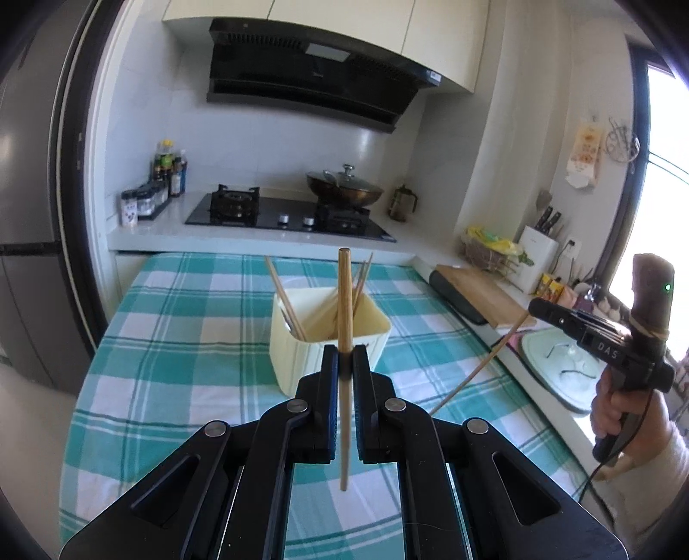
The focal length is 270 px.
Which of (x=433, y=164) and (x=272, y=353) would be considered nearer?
(x=272, y=353)

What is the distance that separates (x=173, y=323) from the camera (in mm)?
438

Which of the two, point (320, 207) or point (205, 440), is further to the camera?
point (320, 207)

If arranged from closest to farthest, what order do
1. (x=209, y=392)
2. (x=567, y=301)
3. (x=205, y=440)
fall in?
1. (x=205, y=440)
2. (x=209, y=392)
3. (x=567, y=301)

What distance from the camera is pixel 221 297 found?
0.547 metres

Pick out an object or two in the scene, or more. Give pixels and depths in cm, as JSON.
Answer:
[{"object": "cream utensil holder", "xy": [297, 353], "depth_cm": 32.9}, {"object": "chopstick", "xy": [343, 302], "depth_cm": 14.0}]

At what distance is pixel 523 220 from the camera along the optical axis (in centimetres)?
87.9

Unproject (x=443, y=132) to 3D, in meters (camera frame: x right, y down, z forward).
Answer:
(0.474, -0.715, 1.034)

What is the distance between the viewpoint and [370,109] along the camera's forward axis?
0.993 metres

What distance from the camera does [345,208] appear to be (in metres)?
1.011

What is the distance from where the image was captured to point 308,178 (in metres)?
0.957

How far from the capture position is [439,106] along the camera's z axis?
40.57 inches

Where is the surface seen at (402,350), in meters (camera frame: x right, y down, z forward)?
(0.126, 0.137, 0.533)

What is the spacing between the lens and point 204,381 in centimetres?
35.5

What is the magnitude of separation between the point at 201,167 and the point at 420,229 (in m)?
1.076

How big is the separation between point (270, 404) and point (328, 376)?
0.318 meters

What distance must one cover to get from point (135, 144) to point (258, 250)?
0.607 meters

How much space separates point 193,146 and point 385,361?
1167 mm
